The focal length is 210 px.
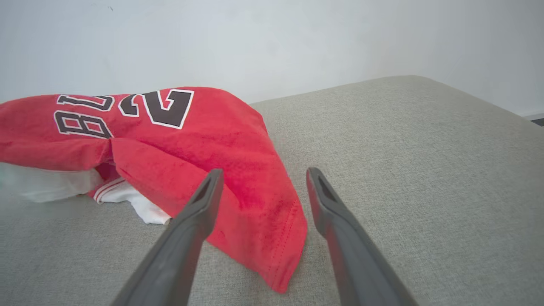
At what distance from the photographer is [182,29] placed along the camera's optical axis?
496 mm

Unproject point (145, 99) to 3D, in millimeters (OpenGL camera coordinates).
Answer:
(-145, 80, -230)

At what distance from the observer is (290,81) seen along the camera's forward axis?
0.58 m

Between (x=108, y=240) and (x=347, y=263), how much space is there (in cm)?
23.7

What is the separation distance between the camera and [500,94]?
0.61 m

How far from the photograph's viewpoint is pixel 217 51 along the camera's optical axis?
0.53 metres

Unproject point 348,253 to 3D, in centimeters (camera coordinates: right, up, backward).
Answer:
(2.4, -2.7, -6.7)

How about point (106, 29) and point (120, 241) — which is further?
point (106, 29)

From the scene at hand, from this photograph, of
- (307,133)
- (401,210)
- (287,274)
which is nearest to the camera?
(287,274)

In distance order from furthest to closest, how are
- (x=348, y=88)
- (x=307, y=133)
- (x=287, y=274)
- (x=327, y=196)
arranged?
(x=348, y=88) > (x=307, y=133) > (x=287, y=274) > (x=327, y=196)

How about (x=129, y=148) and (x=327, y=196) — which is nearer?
(x=327, y=196)

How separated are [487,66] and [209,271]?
2.844 ft

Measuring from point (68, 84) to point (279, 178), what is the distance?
0.73 metres

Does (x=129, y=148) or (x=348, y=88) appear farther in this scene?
(x=348, y=88)

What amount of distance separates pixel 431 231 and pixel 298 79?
1.697 ft

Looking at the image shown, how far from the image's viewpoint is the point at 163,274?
2.33 inches

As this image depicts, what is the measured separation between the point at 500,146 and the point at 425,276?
0.607ft

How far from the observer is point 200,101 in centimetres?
22.1

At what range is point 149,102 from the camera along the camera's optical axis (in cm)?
22.8

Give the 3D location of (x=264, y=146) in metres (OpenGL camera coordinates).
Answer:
(-0.009, 0.023, -0.199)

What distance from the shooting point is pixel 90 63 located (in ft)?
1.72

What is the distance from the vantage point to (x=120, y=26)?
1.588 feet

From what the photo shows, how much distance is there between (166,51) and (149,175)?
484mm
